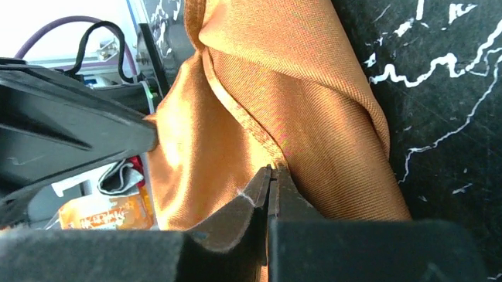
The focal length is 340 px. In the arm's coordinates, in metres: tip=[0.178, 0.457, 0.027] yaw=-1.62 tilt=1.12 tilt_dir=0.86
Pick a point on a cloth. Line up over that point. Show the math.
Cloth: at (268, 103)
Spot straight below the gripper: (290, 168)
Gap right in the image ≈ 0.010 m (measured parallel to the ground, though from here the point appears left of the landing spot)
Gap up in the image ≈ 0.034 m
Image right, in the arm's axes = (cos(yaw), sin(yaw)) = (cos(-1.62), sin(-1.62)) = (-0.049, -0.999)
Image up, in the arm's axes = (-sin(yaw), cos(yaw)) = (0.999, -0.049)
Move = gap right × image right + gap up × image up = 0.010 × (-0.049, -0.999) + 0.034 × (0.999, -0.049) = (0.033, -0.012) m
New position = tip + move = (0.178, 0.457) + (0.033, -0.012) = (0.211, 0.445) m
Length of the move = √(0.033² + (-0.012)²) = 0.035 m
Lined up before moving (within 0.02 m)? 0.035 ≥ 0.02, so no
